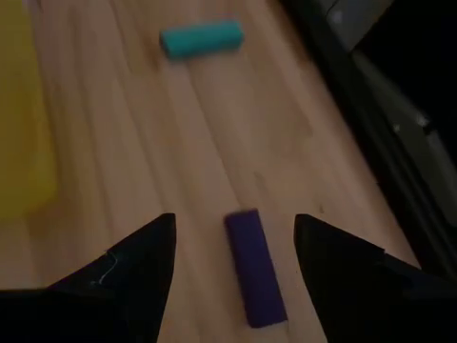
If you swept your eyes up from the bottom edge of the picture, which of the cyan block at pixel (201, 38) or the purple block at pixel (254, 269) would you come to first?
The purple block
Suppose the image is rotated 180 degrees. Which of the cyan block at pixel (201, 38) or the purple block at pixel (254, 269) would end up nearer the bottom edge?
The cyan block
